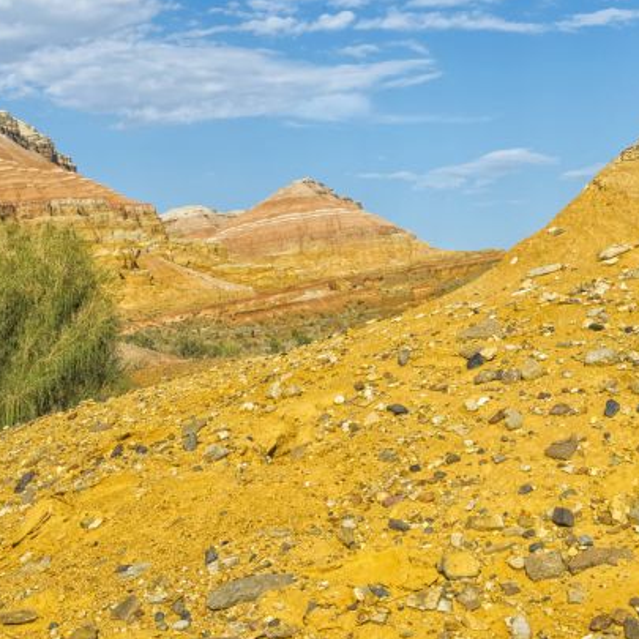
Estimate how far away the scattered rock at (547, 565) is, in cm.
672.7
